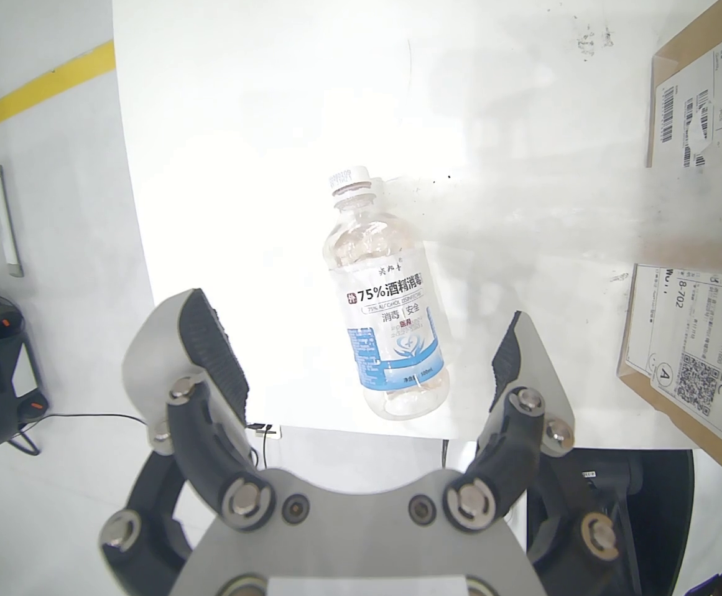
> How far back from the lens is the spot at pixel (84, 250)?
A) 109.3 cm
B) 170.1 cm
A
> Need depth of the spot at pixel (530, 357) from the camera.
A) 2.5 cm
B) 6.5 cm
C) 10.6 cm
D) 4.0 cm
C
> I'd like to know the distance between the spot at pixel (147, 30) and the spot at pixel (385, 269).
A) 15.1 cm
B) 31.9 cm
B
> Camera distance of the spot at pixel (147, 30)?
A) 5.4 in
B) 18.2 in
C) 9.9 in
C
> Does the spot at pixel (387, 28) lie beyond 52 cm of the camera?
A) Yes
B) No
B
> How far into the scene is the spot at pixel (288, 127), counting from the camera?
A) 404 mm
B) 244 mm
B
